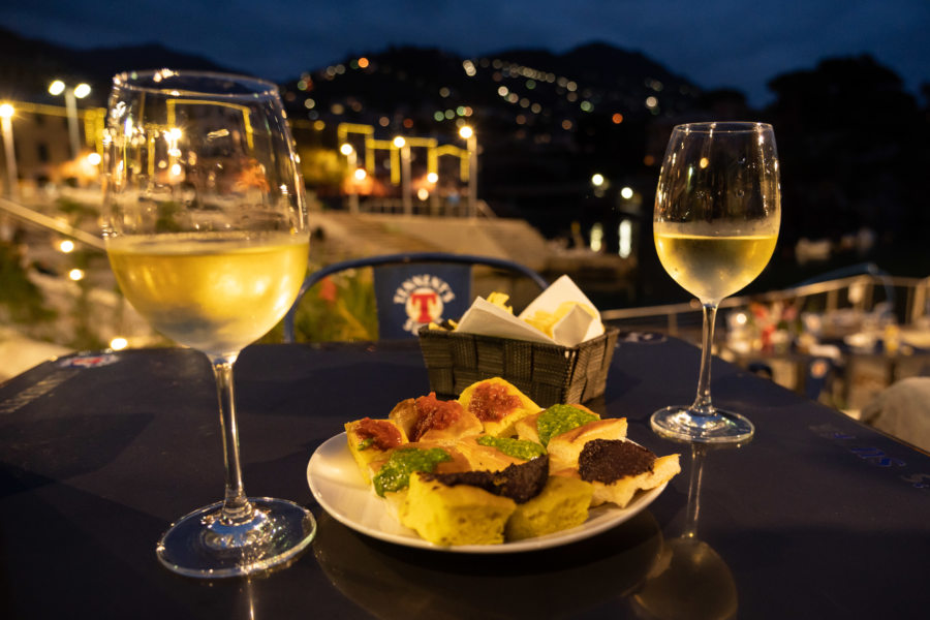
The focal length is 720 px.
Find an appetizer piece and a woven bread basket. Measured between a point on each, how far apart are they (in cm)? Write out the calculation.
Appetizer piece: pixel (470, 502), depth ≈ 33.3 cm
Woven bread basket: pixel (519, 364), depth ≈ 56.4 cm
Difference across the image ≈ 6.1 cm
Depth difference = 56.4 − 33.3 = 23.1 cm
Total distance = √(difference across the image² + depth difference²) = √(6.1² + 23.1²) = 23.9 cm
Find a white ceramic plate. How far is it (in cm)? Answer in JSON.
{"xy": [381, 526], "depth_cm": 36.2}
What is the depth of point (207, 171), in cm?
34.6
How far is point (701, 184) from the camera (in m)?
0.535
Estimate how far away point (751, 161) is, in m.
0.528
